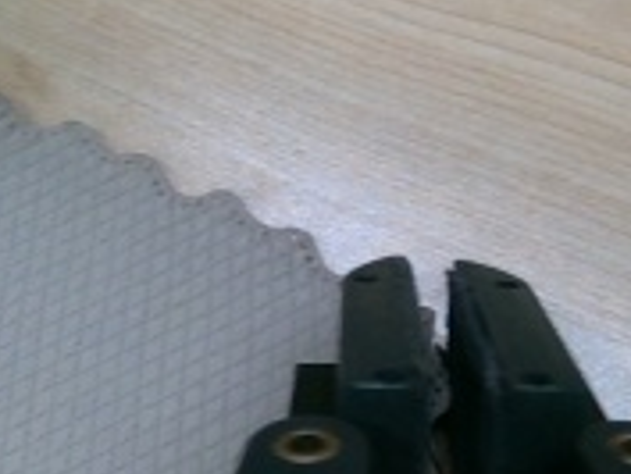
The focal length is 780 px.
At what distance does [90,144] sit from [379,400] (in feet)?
0.232

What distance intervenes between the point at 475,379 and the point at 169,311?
0.144 ft

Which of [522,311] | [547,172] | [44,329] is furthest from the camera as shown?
[547,172]

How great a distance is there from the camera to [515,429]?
2.75 inches

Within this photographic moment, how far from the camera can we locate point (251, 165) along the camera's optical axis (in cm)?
13.0

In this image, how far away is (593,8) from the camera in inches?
5.44

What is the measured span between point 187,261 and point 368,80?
5.0cm

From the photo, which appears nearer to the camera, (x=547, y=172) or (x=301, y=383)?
(x=301, y=383)

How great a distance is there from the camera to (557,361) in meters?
0.073

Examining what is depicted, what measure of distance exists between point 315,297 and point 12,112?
0.203 ft

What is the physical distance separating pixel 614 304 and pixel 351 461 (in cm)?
6.5

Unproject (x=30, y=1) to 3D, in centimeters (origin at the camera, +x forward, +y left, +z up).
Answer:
(15.1, 5.2, 4.3)

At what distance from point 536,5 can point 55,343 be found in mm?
99

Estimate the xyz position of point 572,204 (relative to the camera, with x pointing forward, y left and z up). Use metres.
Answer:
(0.121, -0.041, 0.005)

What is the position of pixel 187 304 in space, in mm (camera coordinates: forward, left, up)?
(104, 17, -9)

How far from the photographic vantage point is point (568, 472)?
0.224 ft

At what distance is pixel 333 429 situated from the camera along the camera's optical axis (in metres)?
0.068

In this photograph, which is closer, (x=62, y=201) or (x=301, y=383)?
(x=301, y=383)

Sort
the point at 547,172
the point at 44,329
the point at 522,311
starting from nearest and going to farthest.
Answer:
1. the point at 522,311
2. the point at 44,329
3. the point at 547,172

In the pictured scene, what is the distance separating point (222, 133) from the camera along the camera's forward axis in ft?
0.438

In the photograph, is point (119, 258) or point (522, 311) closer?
point (522, 311)

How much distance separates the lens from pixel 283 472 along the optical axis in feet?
0.206

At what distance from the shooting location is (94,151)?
119mm
